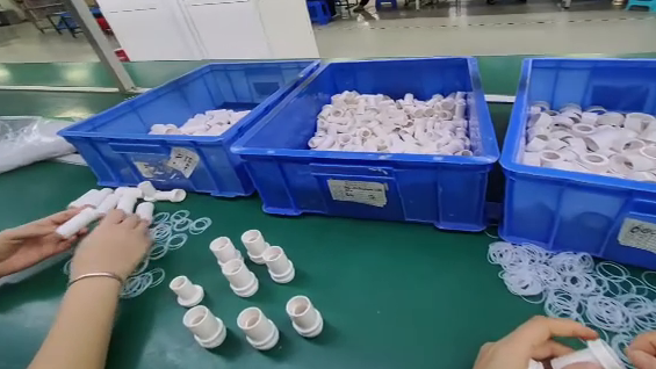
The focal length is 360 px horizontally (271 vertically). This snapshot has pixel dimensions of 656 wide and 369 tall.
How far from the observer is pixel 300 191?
0.580 metres

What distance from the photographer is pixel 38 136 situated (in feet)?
3.006

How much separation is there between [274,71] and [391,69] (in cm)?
33.2

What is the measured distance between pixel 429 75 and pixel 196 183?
1.882 feet

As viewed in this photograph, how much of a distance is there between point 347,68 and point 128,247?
24.25 inches

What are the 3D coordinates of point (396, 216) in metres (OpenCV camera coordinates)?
(0.102, 0.055, 0.572)

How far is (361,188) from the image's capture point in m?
0.536

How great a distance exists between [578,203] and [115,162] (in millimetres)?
750

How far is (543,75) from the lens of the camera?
0.676 metres

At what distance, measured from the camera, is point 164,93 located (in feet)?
2.849

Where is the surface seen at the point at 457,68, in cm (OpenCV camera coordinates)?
(29.8, -34.2, 75.7)

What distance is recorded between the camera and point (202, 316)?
0.469m

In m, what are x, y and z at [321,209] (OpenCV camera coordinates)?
(-0.008, 0.045, 0.604)

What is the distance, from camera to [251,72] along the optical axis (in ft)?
3.184

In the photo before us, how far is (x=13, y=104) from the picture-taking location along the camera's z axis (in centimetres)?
186.7

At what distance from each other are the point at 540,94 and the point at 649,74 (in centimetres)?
19.0

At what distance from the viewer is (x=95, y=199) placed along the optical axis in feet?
2.423
